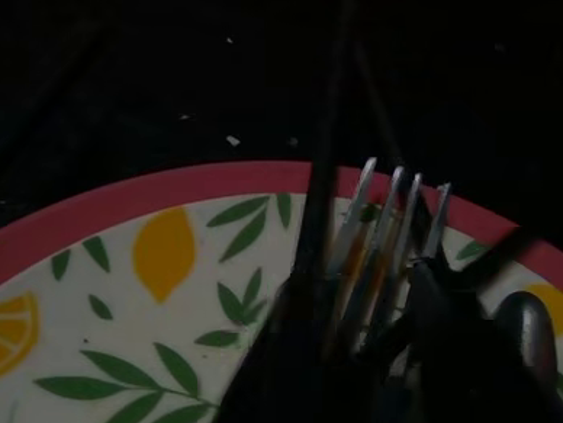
Operator: For this image, determine the depth of the silver fork @ (391, 236). [inches] Roughly is fine.
Robot: 5 inches
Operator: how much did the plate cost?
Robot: i can't tell the price of the plate from a photo.
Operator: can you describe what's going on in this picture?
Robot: it's a dim close-up of a decorated plate with a reddish-pink rim, printed with yellow fruit and green leaves. the metal tines of a fork are over it, partly blocked by dark shapes that look like the gripper. the background is very dark with a few small pale specks.
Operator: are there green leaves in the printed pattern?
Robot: yes, there are green leaves printed on the pale surface.
